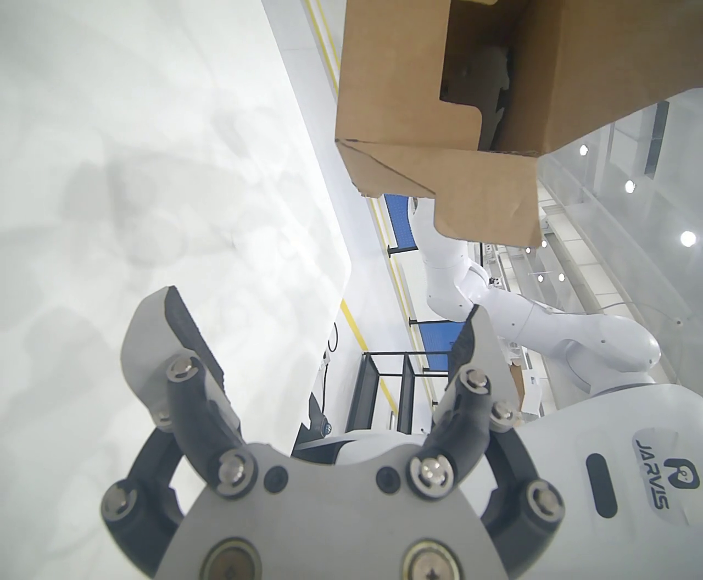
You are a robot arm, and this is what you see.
Prompt: Please report the distance between the lens and the spot at <102, 302>. (Unit: millimetres)
Response: 195

Prompt: How far off is the spot at <545, 274> from whoever took this picture in millimetres?
Response: 4694

Prompt: Check: the spot at <344, 209> nearer than 1000 mm to camera? True or false?
Response: False.

